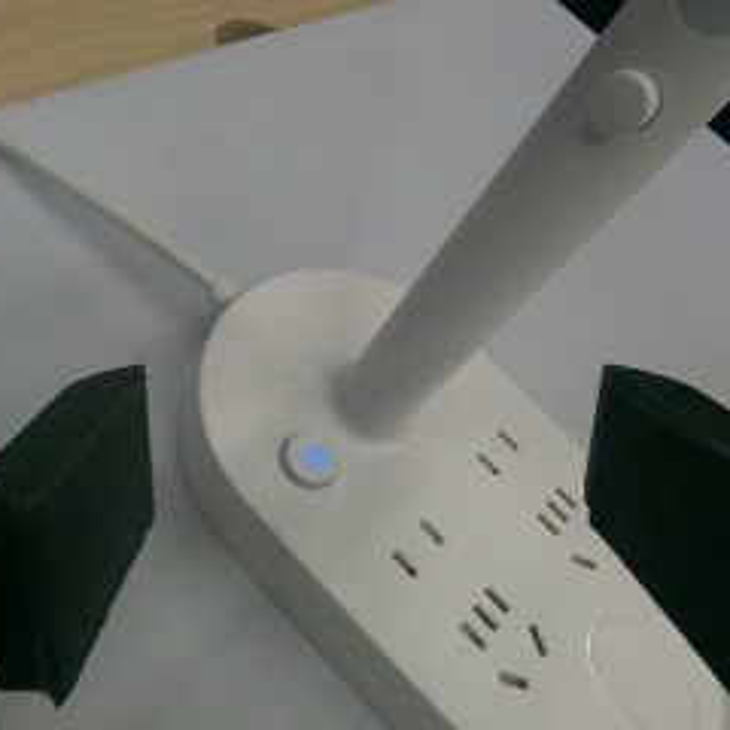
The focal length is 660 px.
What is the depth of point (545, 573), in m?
0.182
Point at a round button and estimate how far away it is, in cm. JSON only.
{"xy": [311, 463], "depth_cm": 17.2}
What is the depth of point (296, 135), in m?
0.292
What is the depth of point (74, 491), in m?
0.073
